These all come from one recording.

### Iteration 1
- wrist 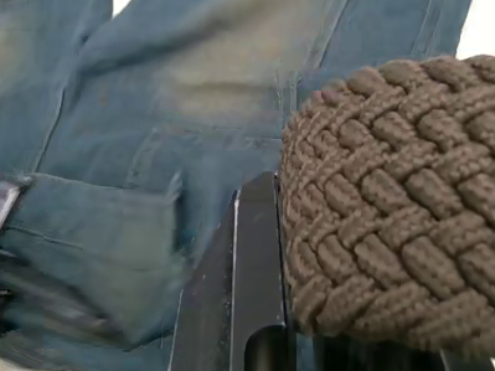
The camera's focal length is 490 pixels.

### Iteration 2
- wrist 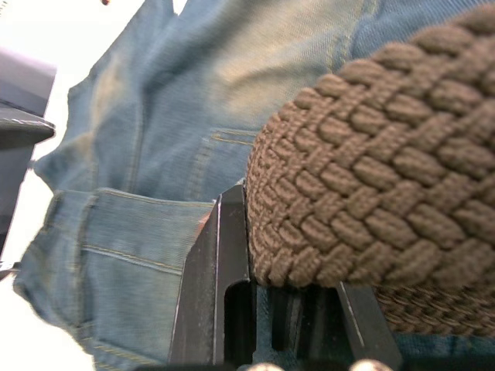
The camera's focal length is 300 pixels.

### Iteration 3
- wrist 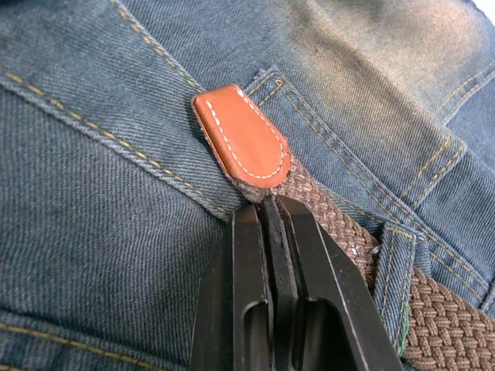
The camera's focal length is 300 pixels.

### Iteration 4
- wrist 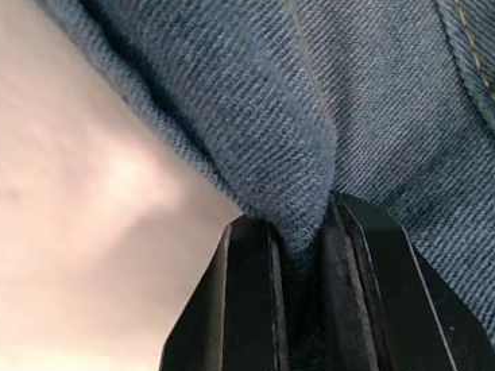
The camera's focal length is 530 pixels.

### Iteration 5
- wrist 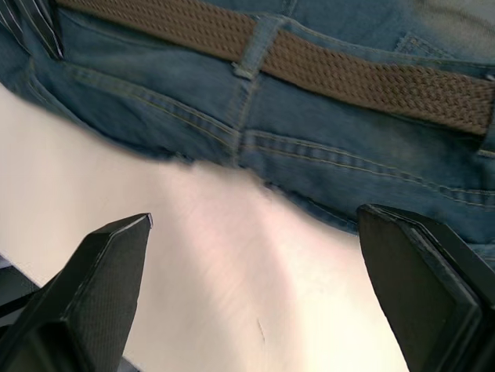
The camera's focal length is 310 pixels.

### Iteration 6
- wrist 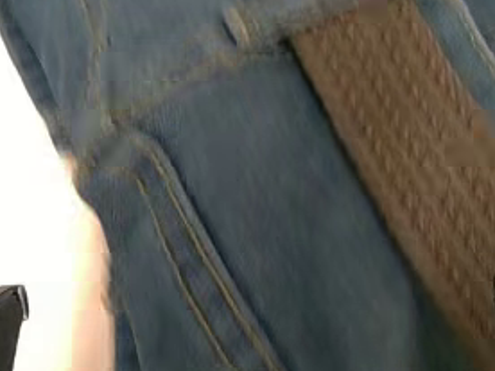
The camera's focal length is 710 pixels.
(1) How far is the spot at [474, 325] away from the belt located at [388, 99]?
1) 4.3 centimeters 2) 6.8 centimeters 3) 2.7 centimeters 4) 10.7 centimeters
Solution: 1
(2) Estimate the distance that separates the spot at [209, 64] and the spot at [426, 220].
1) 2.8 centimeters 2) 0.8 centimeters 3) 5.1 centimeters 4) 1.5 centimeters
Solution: 3
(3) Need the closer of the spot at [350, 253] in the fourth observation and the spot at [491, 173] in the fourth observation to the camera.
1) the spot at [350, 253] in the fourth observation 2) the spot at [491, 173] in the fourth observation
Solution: 1
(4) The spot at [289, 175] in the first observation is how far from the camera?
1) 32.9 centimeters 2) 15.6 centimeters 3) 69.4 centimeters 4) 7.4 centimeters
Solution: 4
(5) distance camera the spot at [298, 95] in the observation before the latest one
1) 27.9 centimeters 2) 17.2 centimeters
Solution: 2
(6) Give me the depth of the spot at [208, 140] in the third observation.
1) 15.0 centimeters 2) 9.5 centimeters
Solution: 2
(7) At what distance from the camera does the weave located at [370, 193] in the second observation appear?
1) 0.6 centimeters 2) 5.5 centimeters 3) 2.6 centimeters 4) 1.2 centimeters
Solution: 2
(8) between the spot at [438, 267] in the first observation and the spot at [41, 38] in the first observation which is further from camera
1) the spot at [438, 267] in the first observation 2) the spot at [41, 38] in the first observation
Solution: 2
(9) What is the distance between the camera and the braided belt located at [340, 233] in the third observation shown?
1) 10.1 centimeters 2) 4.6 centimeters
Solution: 1
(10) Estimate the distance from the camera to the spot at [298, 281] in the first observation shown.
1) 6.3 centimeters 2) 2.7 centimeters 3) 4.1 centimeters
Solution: 1
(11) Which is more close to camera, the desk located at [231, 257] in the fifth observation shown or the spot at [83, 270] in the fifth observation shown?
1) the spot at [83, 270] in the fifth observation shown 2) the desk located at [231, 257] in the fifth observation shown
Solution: 1
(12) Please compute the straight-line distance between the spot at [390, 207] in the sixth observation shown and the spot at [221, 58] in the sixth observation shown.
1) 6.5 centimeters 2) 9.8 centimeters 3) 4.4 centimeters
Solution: 3
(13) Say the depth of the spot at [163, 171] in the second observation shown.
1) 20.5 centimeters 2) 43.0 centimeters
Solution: 1
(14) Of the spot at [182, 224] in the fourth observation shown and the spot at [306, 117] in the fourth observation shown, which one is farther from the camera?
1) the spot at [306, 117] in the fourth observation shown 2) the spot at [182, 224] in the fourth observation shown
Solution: 2
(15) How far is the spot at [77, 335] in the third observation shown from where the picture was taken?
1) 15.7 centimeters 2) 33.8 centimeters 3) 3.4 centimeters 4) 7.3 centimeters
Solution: 4
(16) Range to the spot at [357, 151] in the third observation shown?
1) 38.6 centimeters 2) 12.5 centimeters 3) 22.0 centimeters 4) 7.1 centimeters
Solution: 2
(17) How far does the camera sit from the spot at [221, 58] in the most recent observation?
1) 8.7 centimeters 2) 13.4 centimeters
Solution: 2
